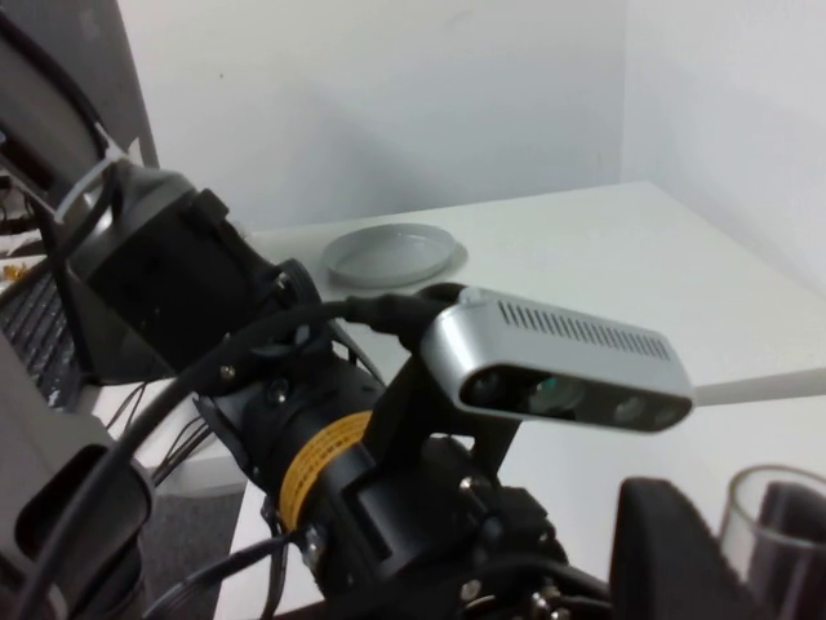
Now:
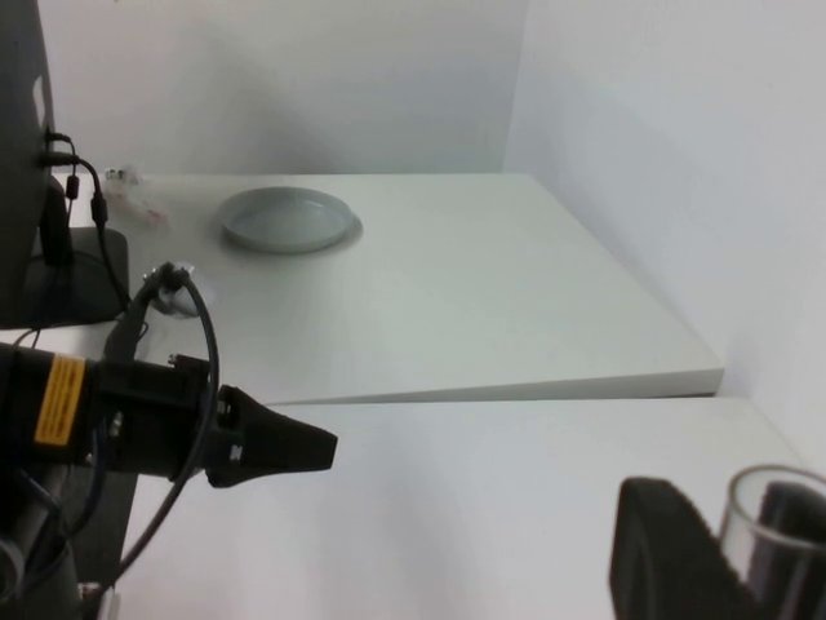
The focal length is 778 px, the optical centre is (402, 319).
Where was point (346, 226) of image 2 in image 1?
[450, 253]
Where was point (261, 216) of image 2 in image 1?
[364, 255]
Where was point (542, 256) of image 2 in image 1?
[664, 259]
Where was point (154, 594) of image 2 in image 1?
out of view
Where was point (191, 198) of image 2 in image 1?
[297, 246]
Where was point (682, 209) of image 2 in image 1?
[818, 184]
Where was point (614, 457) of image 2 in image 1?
[768, 464]
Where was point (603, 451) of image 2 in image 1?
[753, 458]
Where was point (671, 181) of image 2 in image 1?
[801, 155]
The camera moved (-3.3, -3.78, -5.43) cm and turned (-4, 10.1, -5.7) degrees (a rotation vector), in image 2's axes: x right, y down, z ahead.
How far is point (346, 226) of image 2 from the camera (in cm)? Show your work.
Match in image 1: (450, 253)
Lens distortion: small
With the camera's turn undone = (450, 253) rotated by (4, -10.1, 5.7) degrees = (322, 196)
Shift in y = 196 - 226 = -30 px
Pixels from centre = 196 - 319 = -123 px
Depth = (focal length * move down - pixels from centre * move ahead) / shift = (778 * (-3.78) - (-123) * (-5.43)) / (-30) = (-2940.84 - 667.89) / (-30) = -3608.73 / (-30) = 120.3 cm
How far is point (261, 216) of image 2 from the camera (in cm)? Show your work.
Match in image 1: (364, 255)
Lens distortion: small
With the camera's turn undone = (364, 255) rotated by (4, -10.1, 5.7) degrees = (233, 187)
Shift in y = 187 - 216 = -29 px
Pixels from centre = 187 - 319 = -132 px
Depth = (focal length * move down - pixels from centre * move ahead) / shift = (778 * (-3.78) - (-132) * (-5.43)) / (-29) = (-2940.84 - 716.76) / (-29) = -3657.6 / (-29) = 126.1 cm
